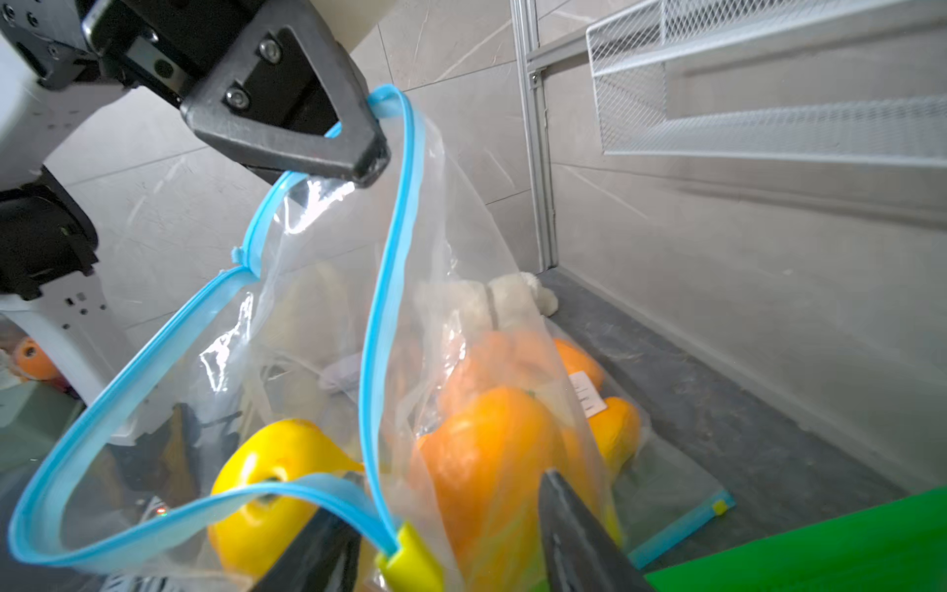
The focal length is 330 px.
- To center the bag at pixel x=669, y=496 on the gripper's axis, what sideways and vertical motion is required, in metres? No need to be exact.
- 0.21 m right; 0.22 m down
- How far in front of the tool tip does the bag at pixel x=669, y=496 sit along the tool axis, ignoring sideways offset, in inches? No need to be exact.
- 6 in
